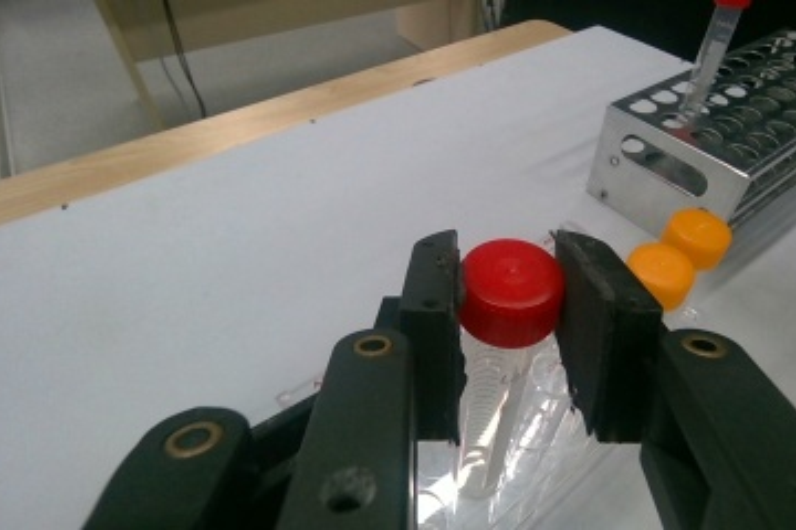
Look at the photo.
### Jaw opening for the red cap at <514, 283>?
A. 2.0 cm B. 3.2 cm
A

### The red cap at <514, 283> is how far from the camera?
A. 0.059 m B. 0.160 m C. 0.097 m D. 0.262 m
C

